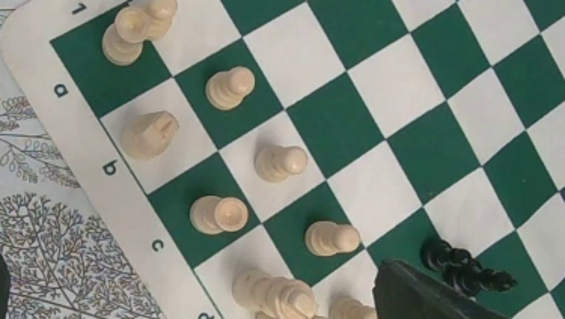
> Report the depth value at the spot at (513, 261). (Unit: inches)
Looks like 13.2 inches.
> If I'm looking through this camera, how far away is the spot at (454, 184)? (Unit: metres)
Looks like 0.325 metres.
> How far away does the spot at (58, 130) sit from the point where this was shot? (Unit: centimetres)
The camera is 25.4 centimetres from the spot at (58, 130).
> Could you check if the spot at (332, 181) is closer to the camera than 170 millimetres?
no
